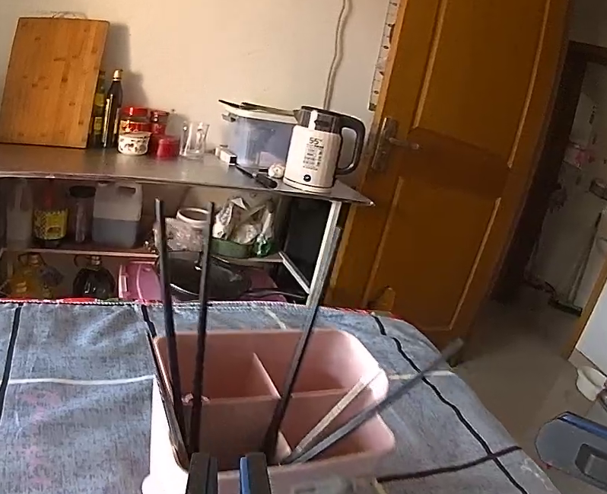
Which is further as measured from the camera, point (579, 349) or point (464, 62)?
point (579, 349)

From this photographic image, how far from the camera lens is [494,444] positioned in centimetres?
47.3

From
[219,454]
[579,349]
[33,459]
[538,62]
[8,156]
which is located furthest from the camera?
[579,349]

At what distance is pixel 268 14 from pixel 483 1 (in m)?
0.76

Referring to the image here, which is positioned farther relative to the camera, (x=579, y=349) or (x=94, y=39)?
(x=579, y=349)

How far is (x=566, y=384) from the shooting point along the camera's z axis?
232.8cm

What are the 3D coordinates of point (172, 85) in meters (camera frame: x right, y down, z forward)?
(-0.426, -0.573, 1.510)

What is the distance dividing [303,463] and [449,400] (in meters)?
0.35

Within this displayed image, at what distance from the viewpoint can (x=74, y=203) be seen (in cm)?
140.5

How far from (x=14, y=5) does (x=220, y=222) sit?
1065mm

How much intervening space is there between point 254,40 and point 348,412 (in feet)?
5.01

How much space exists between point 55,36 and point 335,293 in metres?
1.31

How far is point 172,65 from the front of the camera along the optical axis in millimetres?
1484

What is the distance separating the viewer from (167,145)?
1.46m

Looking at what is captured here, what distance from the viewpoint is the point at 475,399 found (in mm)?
555

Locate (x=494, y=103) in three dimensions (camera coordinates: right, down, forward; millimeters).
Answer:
(714, -560, 1596)

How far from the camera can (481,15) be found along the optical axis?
4.707 feet

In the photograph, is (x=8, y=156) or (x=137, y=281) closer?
(x=8, y=156)

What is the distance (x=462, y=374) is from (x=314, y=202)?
1.11m

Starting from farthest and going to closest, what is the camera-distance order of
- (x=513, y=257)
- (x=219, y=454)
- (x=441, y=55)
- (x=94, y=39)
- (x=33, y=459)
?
(x=513, y=257)
(x=441, y=55)
(x=94, y=39)
(x=33, y=459)
(x=219, y=454)

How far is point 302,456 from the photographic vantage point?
25.1 cm

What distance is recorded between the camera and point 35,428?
0.33m

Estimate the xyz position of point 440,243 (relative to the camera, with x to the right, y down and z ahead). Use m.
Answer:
(0.527, -0.027, 1.763)
